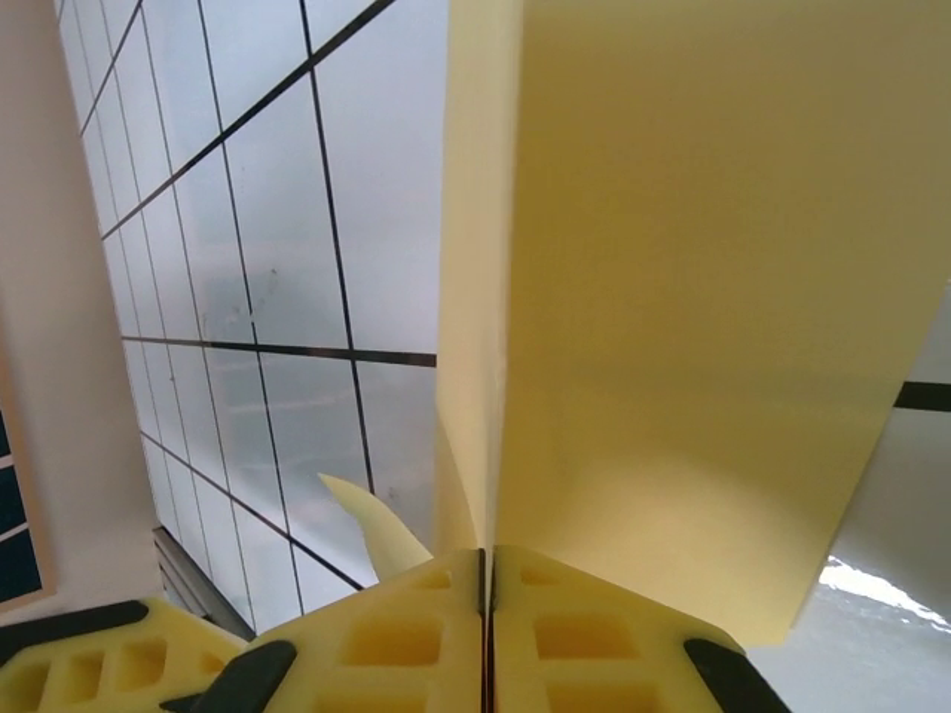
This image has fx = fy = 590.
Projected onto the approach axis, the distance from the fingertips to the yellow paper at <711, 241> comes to 0.032m.
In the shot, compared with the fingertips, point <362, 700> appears lower.
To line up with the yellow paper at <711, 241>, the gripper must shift right.
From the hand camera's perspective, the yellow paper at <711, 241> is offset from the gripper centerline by 0.046m up.
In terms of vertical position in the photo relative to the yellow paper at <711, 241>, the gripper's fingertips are further down.
